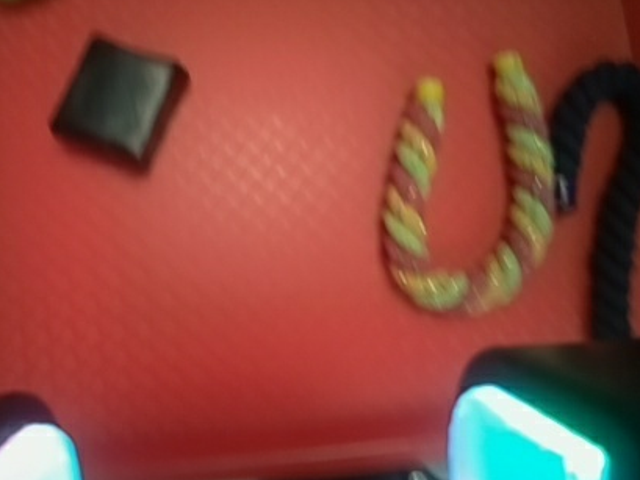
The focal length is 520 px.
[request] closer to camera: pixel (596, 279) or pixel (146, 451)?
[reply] pixel (146, 451)
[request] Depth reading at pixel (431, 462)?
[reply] 221 millimeters
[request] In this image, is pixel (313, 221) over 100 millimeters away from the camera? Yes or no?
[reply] yes
